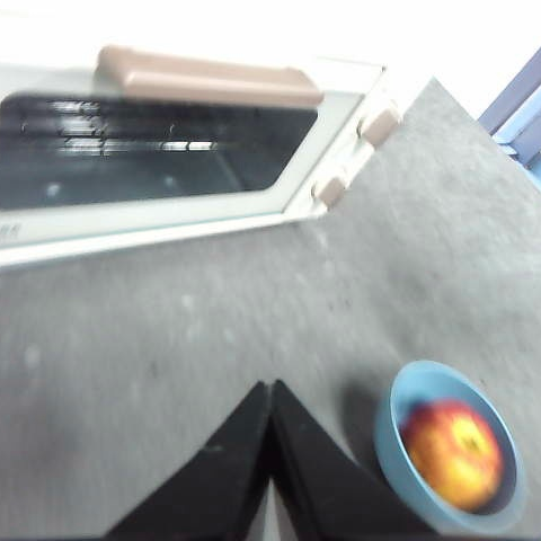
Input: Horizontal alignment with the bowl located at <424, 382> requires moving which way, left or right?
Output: right
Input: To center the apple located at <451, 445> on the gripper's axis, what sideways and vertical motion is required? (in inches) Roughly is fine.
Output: right 5in, then down 7in
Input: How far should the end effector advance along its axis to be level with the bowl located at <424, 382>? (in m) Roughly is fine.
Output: 0.27m
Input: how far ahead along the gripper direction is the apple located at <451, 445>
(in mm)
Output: 211mm
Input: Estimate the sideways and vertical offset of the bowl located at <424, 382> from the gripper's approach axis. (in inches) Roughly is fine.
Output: right 5in, then down 7in
